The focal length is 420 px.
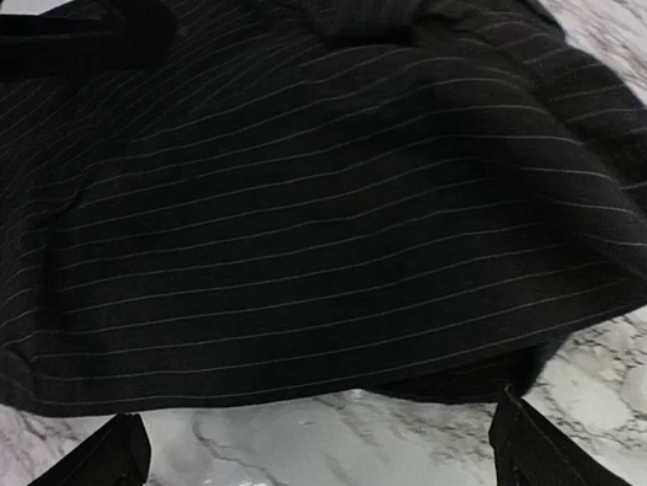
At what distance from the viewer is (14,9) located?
0.311m

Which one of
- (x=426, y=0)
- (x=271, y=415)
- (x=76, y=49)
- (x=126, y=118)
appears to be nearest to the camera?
(x=76, y=49)

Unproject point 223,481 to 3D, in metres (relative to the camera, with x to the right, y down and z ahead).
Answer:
(-0.048, 0.119, 0.184)

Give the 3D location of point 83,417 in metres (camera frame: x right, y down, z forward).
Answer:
(-0.129, 0.096, 0.191)

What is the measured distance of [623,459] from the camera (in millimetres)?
178

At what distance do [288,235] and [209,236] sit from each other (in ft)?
0.128

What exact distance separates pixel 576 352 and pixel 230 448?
188 millimetres

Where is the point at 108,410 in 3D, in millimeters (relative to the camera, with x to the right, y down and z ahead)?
(-107, 85, 183)

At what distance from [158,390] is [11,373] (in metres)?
0.086

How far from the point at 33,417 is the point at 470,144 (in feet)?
0.880

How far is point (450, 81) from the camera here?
0.506 feet

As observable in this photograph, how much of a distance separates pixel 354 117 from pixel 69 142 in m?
0.178

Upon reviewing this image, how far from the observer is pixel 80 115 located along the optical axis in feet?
0.767

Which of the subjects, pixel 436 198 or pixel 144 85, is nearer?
pixel 436 198

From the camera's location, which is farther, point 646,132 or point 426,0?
point 426,0

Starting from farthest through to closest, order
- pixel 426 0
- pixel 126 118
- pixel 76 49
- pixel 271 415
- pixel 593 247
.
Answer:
pixel 126 118 > pixel 271 415 > pixel 426 0 > pixel 593 247 > pixel 76 49

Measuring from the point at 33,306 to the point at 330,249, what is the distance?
15.1cm

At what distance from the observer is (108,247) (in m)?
0.201

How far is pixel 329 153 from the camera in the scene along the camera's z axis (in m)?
0.197

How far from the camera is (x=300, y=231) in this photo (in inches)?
7.58

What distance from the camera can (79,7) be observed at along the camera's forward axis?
0.231 metres

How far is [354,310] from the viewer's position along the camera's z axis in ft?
0.587

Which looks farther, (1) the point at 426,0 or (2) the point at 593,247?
(1) the point at 426,0
